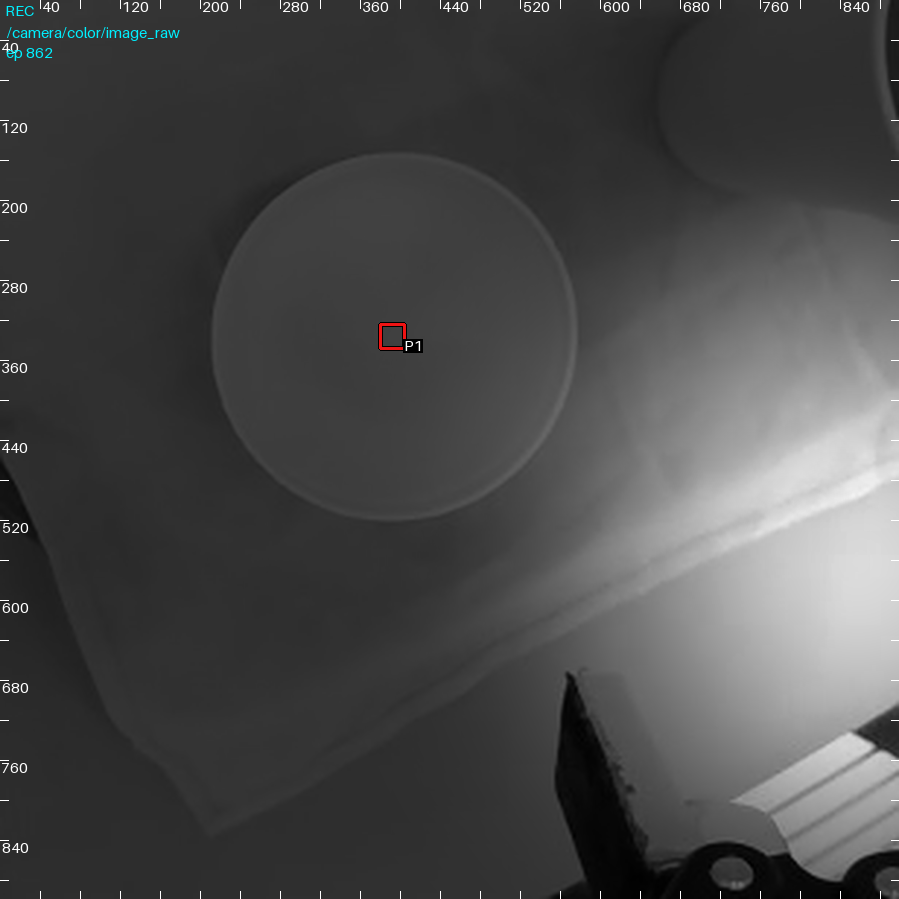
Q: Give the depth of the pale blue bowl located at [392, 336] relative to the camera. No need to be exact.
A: around 37 centimetres
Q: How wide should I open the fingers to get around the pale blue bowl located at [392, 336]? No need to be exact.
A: around 12 centimetres
